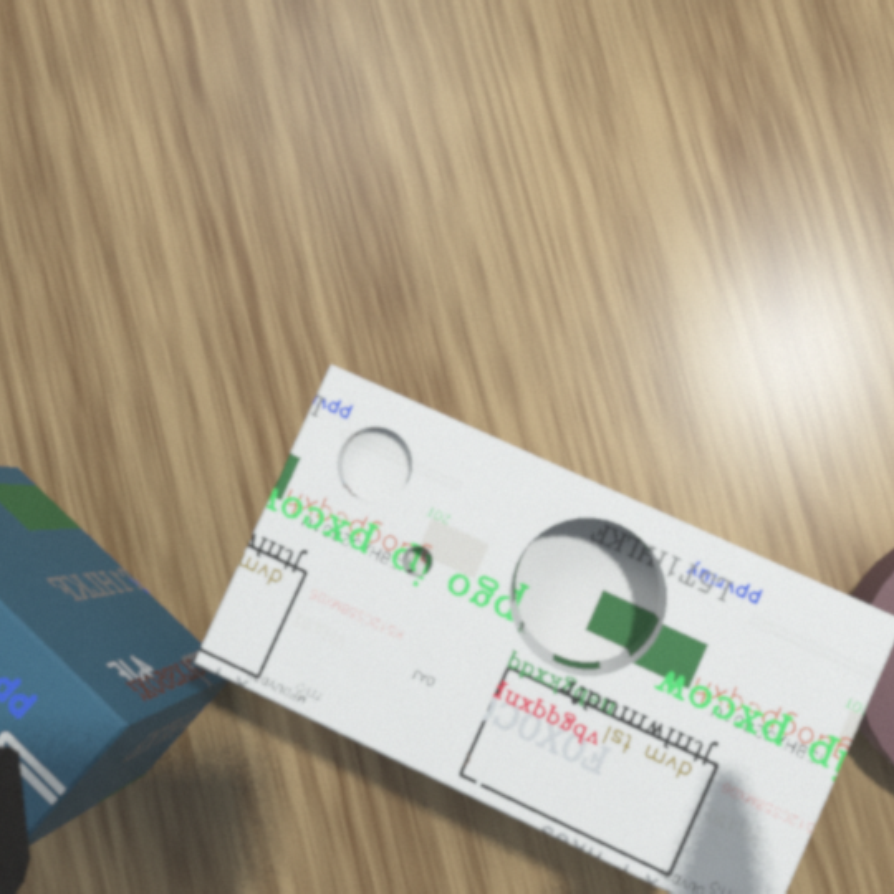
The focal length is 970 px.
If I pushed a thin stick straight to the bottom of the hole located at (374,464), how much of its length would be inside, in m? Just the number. 0.005
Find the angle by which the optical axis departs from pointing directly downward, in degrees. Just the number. 9
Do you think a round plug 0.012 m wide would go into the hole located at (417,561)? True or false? False
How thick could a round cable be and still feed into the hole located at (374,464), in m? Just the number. 0.015
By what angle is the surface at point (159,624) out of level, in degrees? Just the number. 90
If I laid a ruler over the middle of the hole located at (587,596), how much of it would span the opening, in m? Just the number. 0.031
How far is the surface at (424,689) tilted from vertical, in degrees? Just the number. 90
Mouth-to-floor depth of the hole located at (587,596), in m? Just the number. 0.018
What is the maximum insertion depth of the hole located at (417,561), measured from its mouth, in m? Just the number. 0.007
